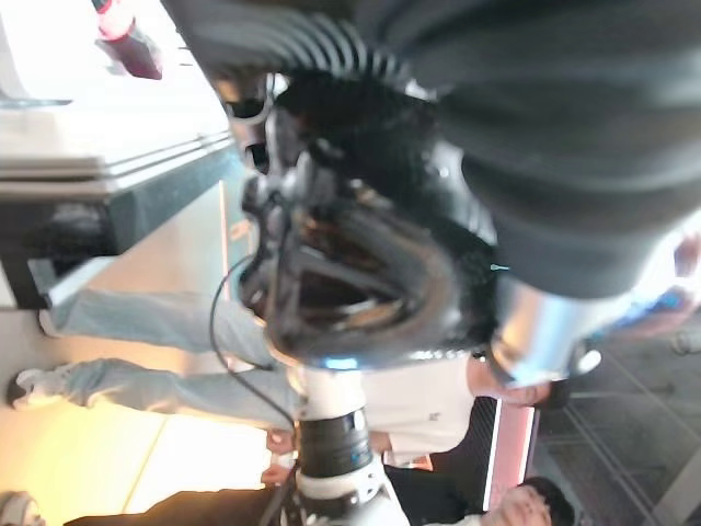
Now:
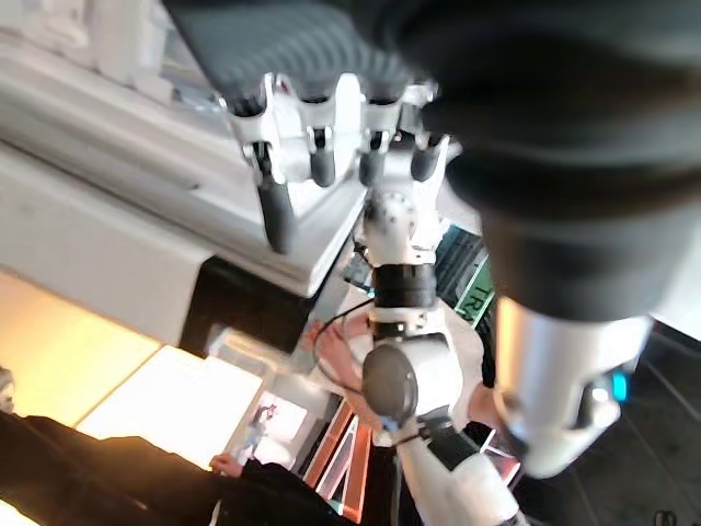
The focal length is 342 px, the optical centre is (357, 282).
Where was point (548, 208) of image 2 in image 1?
on the gripper
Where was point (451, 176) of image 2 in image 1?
on the gripper
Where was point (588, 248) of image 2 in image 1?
on the gripper
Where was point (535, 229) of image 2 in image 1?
on the gripper
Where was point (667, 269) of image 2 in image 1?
moved
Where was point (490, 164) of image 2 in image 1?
on the gripper
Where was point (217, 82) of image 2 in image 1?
on the gripper
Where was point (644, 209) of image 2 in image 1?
on the gripper
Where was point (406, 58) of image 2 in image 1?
on the gripper
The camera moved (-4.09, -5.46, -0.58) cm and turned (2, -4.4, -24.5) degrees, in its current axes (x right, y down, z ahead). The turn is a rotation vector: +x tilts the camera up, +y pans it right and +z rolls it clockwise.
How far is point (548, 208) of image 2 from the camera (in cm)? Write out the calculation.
In image 1: it moves with the camera, so can't triangulate
Depth ≈ 6.5 cm
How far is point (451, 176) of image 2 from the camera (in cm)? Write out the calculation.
In image 1: it moves with the camera, so can't triangulate
Depth ≈ 7.7 cm
